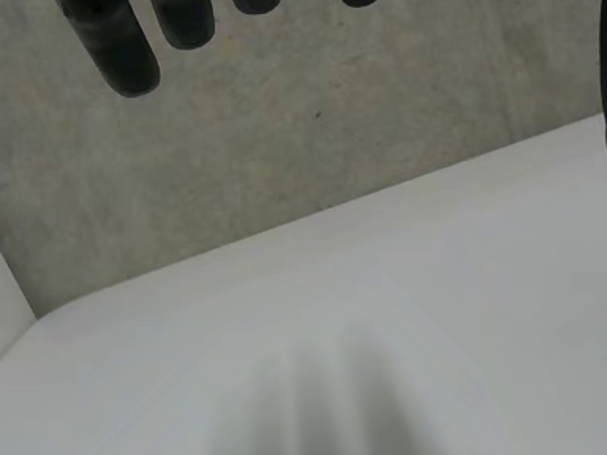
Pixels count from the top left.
**Question:** Distance from the spot at (282, 84) to the spot at (454, 353), in centimeters?
**Answer:** 42.5

**Question:** Which is closer to where the photo was taken from, the spot at (454, 353) or the spot at (528, 15)?
**Answer:** spot at (454, 353)

**Question:** For this image, determine the depth of the spot at (138, 180). (Unit: centimeters)
**Answer:** 67.7

**Question:** More than 120 cm between the camera and the spot at (86, 253)? Return a boolean.
**Answer:** false

**Question:** Let me know the depth of the spot at (10, 263). (Unit: centimeters)
**Answer:** 68.9

**Question:** Say the depth of the spot at (280, 191). (Unit: centimeters)
**Answer:** 68.6

**Question:** Tell me the distance from the viewpoint to the spot at (282, 84). (Unit: centimeters)
**Answer:** 65.8

**Question:** What distance is there between the spot at (528, 15) and the spot at (86, 253), in centimeters?
**Answer:** 54.1

